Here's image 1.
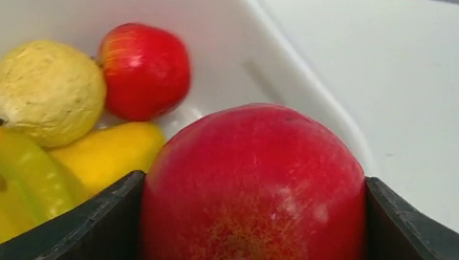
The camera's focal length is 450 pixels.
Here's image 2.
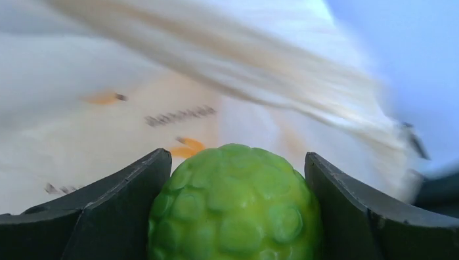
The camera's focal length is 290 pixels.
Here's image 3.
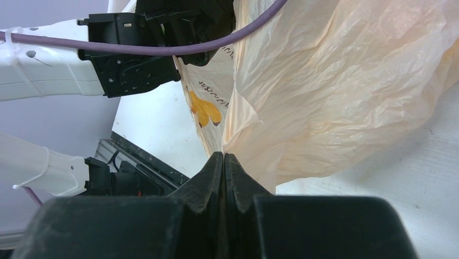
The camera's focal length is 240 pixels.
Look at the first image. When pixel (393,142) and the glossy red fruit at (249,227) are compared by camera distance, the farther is pixel (393,142).
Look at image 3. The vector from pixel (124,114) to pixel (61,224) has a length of 71.4 cm.
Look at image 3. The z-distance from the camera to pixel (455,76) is 21.9 cm.
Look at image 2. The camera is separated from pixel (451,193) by 15.2 cm.
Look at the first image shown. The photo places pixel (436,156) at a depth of 49.1 cm.
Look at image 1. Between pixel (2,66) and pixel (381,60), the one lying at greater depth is pixel (381,60).
